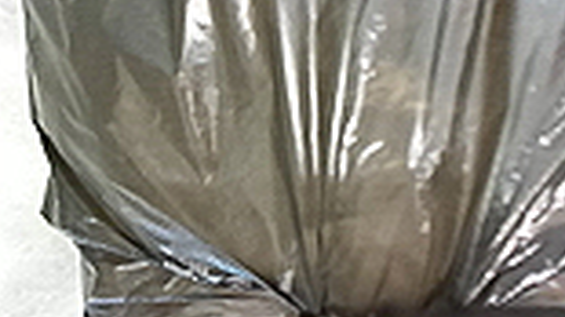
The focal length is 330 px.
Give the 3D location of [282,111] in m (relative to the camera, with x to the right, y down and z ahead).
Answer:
(0.000, -0.019, 0.130)

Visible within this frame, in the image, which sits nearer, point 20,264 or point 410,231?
point 410,231

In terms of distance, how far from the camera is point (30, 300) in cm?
57.5

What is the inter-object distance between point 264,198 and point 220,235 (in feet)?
0.078

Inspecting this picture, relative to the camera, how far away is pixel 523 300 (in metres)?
0.129

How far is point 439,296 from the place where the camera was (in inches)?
5.12

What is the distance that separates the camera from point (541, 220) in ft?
0.409

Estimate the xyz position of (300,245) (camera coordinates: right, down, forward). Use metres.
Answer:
(0.007, 0.035, 0.132)

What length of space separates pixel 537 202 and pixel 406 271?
55mm

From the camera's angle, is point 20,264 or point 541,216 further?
point 20,264

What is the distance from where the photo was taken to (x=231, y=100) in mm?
134

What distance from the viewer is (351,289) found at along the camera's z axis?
13.5cm

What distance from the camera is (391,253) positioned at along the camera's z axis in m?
0.130

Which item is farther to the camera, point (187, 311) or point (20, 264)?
point (20, 264)

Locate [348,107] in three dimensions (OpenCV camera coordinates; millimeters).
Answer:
(25, -19, 126)

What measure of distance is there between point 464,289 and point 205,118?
0.401 feet

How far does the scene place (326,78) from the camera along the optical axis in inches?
5.00

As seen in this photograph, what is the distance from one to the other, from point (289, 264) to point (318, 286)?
0.016 m

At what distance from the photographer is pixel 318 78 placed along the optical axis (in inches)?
5.01

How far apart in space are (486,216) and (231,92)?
108mm

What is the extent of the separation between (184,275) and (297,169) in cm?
6.9
